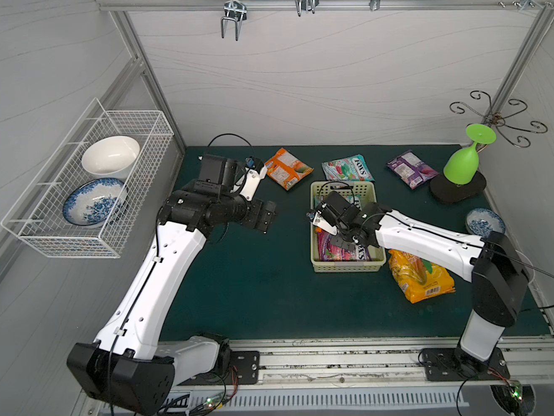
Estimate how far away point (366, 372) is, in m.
0.747
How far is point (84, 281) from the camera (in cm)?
72.9
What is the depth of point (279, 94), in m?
1.113
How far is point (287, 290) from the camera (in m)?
0.871
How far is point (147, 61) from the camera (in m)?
0.965
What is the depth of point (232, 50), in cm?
96.2
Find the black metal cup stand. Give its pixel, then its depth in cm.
(492, 120), 88.0 cm
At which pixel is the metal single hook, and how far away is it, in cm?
(375, 3), 80.2 cm
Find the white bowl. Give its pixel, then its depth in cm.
(114, 154), 73.4 cm
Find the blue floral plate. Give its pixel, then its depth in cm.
(91, 203), 65.7 cm
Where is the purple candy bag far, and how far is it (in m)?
(412, 169), 1.150 m
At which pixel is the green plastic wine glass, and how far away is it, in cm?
(460, 167), 87.0 cm
